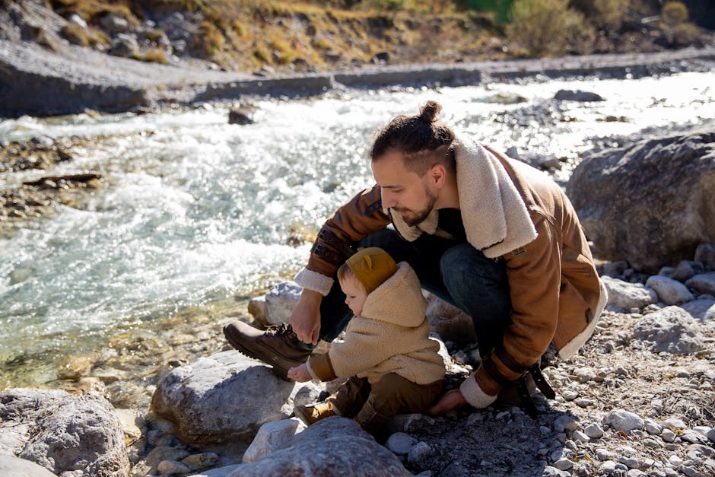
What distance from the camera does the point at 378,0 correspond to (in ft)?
111

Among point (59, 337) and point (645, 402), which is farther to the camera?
point (59, 337)

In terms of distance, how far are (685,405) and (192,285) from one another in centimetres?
354

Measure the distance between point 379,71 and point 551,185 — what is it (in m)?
15.8

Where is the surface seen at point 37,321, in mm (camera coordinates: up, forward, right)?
(-582, 4258, -2246)

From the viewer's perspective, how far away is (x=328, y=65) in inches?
899

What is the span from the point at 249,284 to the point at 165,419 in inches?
74.0

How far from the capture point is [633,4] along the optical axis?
4134cm

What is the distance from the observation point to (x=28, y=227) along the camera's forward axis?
6.06 meters

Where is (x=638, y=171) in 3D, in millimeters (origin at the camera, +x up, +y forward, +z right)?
(463, 4199, 1946)

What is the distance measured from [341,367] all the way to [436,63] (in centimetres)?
2203

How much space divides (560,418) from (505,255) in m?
0.72

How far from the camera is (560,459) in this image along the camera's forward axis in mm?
2143

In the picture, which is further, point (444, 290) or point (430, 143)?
point (444, 290)

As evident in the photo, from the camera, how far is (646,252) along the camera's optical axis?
13.4 ft

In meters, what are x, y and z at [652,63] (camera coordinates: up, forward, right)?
(5.89, 20.42, 9.93)

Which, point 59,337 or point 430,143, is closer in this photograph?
point 430,143

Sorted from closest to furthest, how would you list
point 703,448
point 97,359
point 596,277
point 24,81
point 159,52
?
point 703,448
point 596,277
point 97,359
point 24,81
point 159,52

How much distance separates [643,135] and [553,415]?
6814mm

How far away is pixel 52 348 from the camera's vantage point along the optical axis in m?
3.86

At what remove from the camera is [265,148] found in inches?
373

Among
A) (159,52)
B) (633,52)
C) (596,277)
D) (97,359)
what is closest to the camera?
(596,277)

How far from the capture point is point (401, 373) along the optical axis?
251cm
